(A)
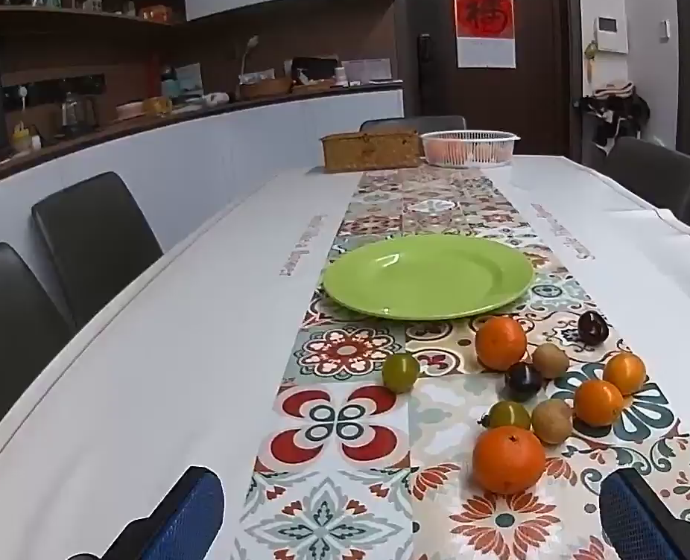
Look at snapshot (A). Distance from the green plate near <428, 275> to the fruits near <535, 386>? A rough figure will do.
231 millimeters.
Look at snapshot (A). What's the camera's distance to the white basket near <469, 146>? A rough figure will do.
1122 millimeters.
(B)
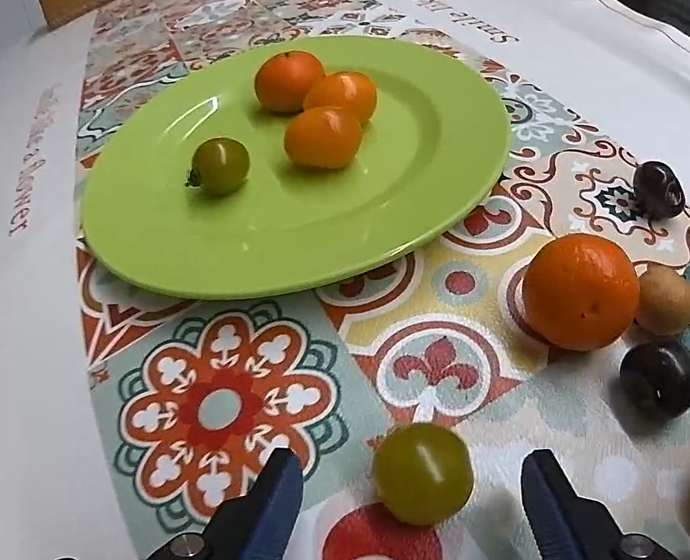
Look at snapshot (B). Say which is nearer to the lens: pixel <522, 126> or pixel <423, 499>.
Pixel <423, 499>.
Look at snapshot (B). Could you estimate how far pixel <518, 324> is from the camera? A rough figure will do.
157 millimeters.
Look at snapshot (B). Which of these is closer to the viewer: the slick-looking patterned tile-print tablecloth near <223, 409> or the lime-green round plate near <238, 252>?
The slick-looking patterned tile-print tablecloth.
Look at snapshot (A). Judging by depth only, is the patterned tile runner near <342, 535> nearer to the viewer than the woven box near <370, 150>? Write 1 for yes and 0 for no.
1
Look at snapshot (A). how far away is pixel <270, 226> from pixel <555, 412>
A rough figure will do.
638 millimeters.
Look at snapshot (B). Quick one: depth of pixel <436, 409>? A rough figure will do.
141 millimeters.
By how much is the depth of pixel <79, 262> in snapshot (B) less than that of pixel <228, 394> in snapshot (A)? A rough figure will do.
141 millimeters.
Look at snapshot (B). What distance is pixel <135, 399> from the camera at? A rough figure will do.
157 millimeters.
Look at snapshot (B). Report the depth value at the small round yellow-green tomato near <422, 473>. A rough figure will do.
108 millimeters.
